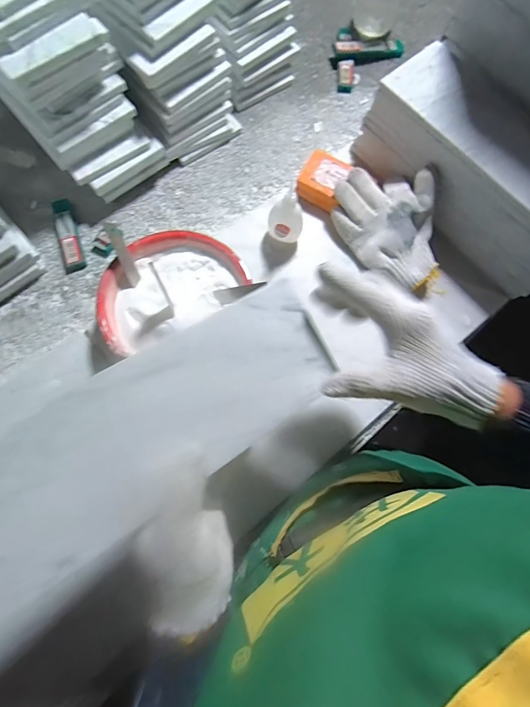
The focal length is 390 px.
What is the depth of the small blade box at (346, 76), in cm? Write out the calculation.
Edge pixels: (345, 60), (346, 93)
True span ≈ 5.0 cm
Apparent span = √((346 − 345)² + (93 − 60)²) = 33 px
Distance = focal length × true span / apparent span = 390 × 5.0 / 33 = 59.1 cm
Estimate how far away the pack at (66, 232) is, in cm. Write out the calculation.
Edge pixels: (58, 200), (76, 271)
True span ≈ 9.6 cm
Apparent span = √((76 − 58)² + (271 − 200)²) = 73 px
Distance = focal length × true span / apparent span = 390 × 9.6 / 73 = 51.3 cm
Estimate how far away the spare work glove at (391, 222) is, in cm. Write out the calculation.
Edge pixels: (418, 171), (417, 289)
True span ≈ 14.8 cm
Apparent span = √((418 − 417)² + (289 − 171)²) = 118 px
Distance = focal length × true span / apparent span = 390 × 14.8 / 118 = 48.9 cm
